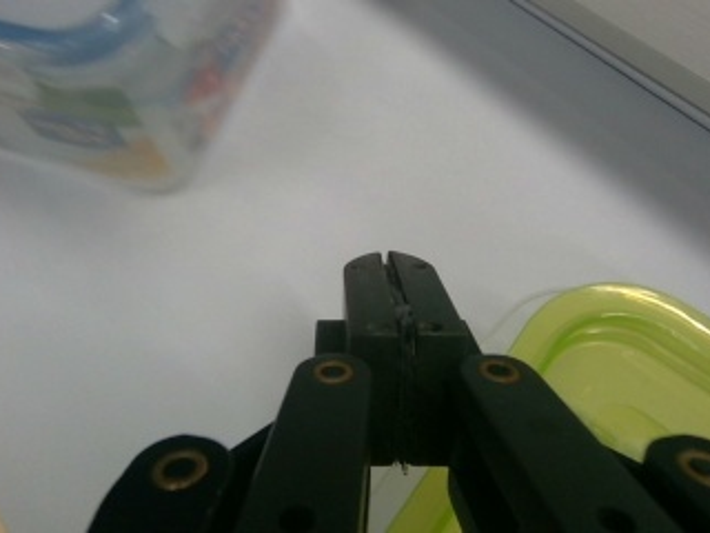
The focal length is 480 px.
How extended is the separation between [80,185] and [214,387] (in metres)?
0.090

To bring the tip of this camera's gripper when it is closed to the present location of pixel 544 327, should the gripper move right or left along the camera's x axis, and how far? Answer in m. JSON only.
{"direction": "right", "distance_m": 0.045}

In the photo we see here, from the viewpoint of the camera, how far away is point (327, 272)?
0.156 metres

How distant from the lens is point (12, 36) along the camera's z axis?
10.4 cm

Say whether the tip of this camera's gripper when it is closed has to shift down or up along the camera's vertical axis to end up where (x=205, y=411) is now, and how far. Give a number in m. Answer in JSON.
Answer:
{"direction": "down", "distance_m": 0.036}

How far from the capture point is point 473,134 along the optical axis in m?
0.178

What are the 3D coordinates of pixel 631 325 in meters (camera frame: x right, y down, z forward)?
(0.074, 0.016, 0.131)

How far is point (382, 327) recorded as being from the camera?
0.080m

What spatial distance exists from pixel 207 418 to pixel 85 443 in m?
0.035

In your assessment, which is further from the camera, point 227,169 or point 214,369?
point 227,169

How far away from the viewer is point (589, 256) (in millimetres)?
157

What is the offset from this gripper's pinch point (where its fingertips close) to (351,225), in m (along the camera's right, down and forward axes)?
(-0.007, -0.020, 0.050)

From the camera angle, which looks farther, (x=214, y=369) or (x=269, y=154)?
(x=269, y=154)

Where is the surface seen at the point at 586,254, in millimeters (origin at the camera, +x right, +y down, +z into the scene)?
(75, -4, 158)

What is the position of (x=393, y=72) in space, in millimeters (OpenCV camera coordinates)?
(15, -77, 190)

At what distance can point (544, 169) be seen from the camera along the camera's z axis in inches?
6.74

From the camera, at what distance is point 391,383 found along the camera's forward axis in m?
0.078

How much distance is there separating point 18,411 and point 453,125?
0.559 feet

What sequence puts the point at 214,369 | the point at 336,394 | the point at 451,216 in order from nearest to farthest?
the point at 336,394 → the point at 214,369 → the point at 451,216

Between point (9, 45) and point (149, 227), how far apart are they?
69 mm

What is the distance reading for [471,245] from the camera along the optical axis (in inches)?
6.29

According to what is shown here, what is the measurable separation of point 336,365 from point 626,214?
0.135 m

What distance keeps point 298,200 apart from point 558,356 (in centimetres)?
9.5

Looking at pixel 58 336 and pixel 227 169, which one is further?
pixel 227 169

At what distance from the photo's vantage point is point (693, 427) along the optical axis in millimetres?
118

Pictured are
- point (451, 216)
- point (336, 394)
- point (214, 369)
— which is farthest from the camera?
point (451, 216)

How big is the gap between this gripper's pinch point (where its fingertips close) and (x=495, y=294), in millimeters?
55
